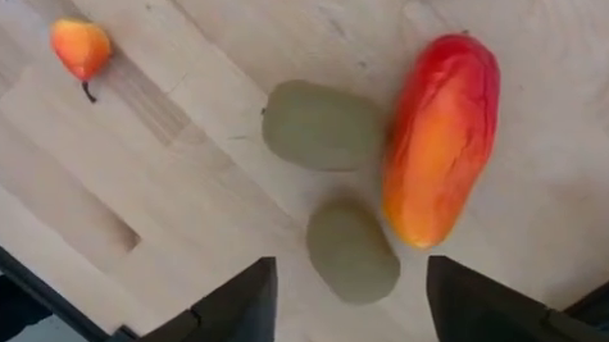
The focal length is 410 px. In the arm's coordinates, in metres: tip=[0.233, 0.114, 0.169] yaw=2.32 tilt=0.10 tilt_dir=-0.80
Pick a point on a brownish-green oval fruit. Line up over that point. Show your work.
Brownish-green oval fruit: pixel (325, 123)
Spot straight below the gripper: (353, 145)
Error right in the picture ≈ -0.017 m
Error up in the picture ≈ 0.014 m
Picture right, in the arm's axes = (cos(yaw), sin(yaw)) = (cos(2.32), sin(2.32)) = (-0.681, 0.732)
Picture up, in the arm's axes = (-sin(yaw), cos(yaw)) = (-0.732, -0.681)
Move = error right × picture right + error up × picture up = -0.017 × (-0.681, 0.732) + 0.014 × (-0.732, -0.681) = (0.001, -0.022) m
Target = tip + move = (0.233, 0.114) + (0.001, -0.022) = (0.234, 0.092) m
Length of the move = √(0.001² + (-0.022)²) = 0.022 m
Lined up before moving (within 0.02 m)? 0.022 ≥ 0.02, so no
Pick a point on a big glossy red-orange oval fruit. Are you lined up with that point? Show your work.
Big glossy red-orange oval fruit: pixel (444, 127)
Spot straight below the gripper: (353, 145)
Error right in the picture ≈ 0.052 m
Error up in the picture ≈ 0.012 m
Picture right, in the arm's axes = (cos(yaw), sin(yaw)) = (cos(2.32), sin(2.32)) = (-0.681, 0.732)
Picture up, in the arm's axes = (-sin(yaw), cos(yaw)) = (-0.732, -0.681)
Move = error right × picture right + error up × picture up = 0.052 × (-0.681, 0.732) + 0.012 × (-0.732, -0.681) = (-0.044, 0.030) m
Target = tip + move = (0.233, 0.114) + (-0.044, 0.030) = (0.189, 0.144) m
Length of the move = √((-0.044)² + 0.030²) = 0.053 m
Lined up (within 0.02 m)? 0.053 ≥ 0.02, so no
